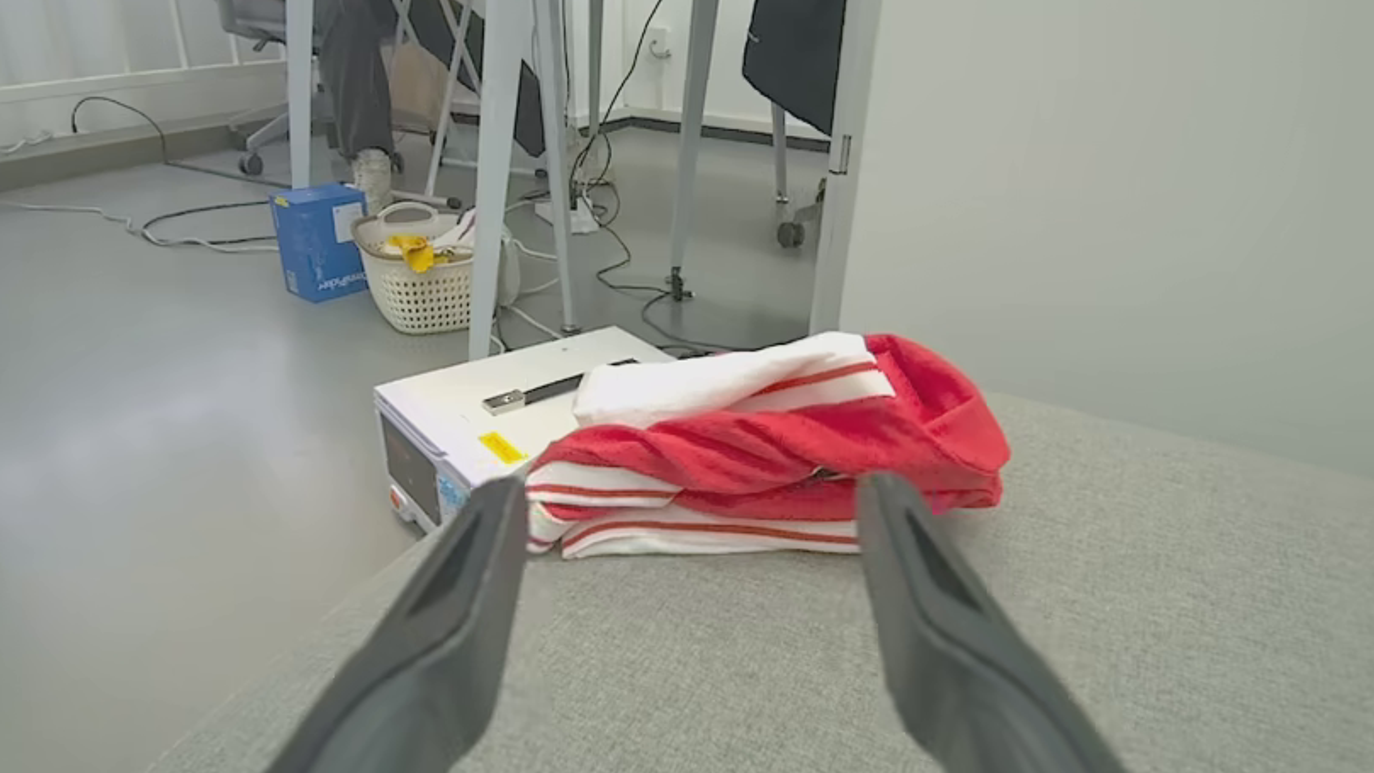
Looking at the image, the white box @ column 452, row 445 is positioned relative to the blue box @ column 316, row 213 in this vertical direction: down.
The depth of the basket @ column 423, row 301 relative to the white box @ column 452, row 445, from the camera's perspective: farther.
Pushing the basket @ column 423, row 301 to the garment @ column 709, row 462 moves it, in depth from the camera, closer
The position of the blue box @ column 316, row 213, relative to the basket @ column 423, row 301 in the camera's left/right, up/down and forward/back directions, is 21.4 centimeters to the left, 17.1 centimeters up and 10.5 centimeters forward.
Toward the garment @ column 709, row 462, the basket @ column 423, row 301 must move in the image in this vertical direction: down.
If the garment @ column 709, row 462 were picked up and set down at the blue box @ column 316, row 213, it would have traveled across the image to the left.
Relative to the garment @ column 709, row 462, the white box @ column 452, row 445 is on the left in the image.
